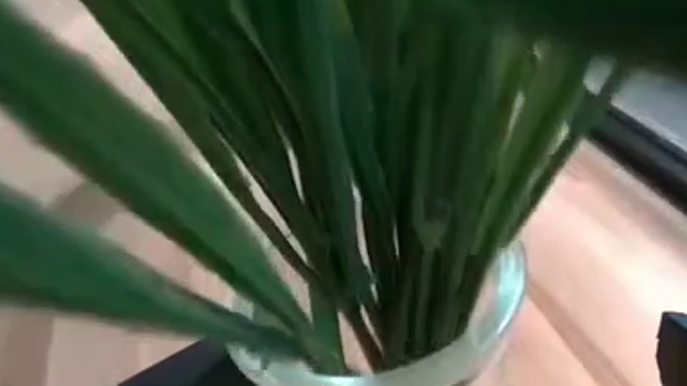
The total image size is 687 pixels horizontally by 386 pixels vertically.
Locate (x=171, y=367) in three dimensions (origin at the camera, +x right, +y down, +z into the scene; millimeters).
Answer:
(-24, 24, 83)

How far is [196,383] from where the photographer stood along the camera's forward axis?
0.254 ft

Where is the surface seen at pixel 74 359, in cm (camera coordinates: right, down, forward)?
(-13.0, 8.2, 29.6)

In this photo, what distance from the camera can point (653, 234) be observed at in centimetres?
26.8

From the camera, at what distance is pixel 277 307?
0.08m

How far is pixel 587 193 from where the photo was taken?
305 mm

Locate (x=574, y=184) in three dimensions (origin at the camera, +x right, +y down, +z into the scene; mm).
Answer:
(130, -5, 313)

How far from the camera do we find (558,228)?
0.944 ft

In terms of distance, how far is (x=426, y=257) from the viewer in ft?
0.29

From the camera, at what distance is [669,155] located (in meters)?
0.29

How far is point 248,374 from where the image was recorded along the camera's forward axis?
0.09 m

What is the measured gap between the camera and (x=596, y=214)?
290 mm

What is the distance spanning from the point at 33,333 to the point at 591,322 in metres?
0.28
